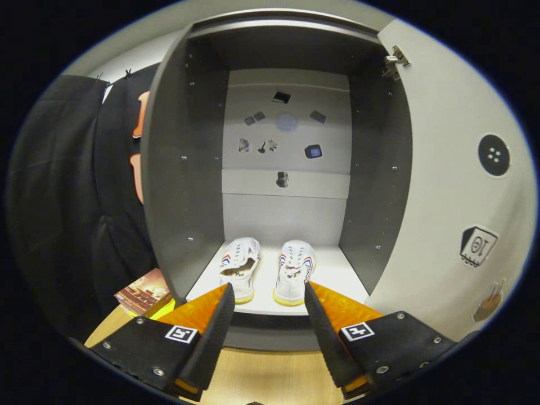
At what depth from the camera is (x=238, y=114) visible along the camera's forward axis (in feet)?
1.456

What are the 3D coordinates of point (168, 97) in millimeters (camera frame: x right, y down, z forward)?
(-145, -175, 193)

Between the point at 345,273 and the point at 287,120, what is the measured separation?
447 millimetres

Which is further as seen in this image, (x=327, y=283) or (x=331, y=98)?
(x=331, y=98)

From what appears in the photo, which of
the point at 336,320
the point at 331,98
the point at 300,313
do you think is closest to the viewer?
the point at 336,320

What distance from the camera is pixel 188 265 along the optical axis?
289 millimetres

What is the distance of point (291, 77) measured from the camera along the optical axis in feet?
1.352

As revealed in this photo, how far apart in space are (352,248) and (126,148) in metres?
0.962

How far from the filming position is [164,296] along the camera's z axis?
457 millimetres

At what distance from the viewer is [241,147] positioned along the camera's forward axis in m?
0.458

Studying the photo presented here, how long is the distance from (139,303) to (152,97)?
0.633 metres

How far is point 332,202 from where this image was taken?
0.465 m

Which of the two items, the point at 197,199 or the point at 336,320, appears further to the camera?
the point at 197,199

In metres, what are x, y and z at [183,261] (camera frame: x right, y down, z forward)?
(-0.147, 0.113, 0.275)

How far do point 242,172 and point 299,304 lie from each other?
0.371 metres

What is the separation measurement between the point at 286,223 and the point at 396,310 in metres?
0.369

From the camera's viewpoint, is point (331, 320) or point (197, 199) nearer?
point (331, 320)

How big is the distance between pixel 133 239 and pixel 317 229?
0.835 metres

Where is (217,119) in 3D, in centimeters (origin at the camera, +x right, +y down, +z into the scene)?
(-12.7, -23.2, 39.3)

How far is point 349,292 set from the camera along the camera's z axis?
27.8cm

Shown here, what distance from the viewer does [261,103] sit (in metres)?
0.437

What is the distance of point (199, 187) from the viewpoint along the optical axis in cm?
34.1

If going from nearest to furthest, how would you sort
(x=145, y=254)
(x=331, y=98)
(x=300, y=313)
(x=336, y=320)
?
(x=336, y=320) < (x=300, y=313) < (x=331, y=98) < (x=145, y=254)
